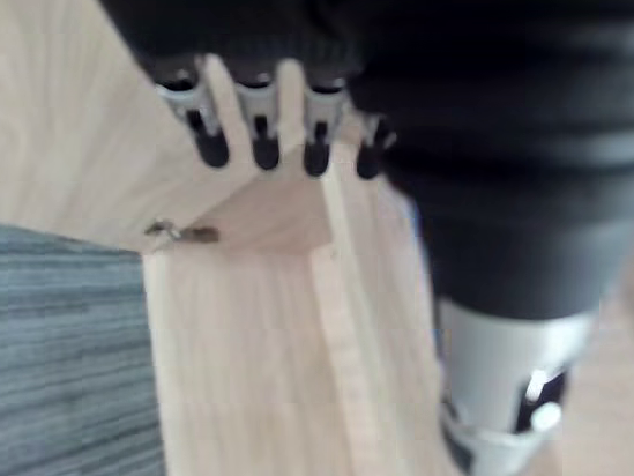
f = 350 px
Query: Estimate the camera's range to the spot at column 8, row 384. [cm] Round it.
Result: I'd estimate 44 cm.
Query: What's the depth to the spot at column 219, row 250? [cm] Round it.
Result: Looks like 63 cm.
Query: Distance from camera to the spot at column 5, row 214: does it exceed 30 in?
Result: nope
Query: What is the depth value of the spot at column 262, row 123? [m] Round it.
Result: I'd estimate 0.14 m.
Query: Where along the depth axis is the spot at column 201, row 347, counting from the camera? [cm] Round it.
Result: Roughly 56 cm from the viewpoint.
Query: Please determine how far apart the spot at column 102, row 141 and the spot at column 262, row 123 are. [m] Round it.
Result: Around 0.24 m.
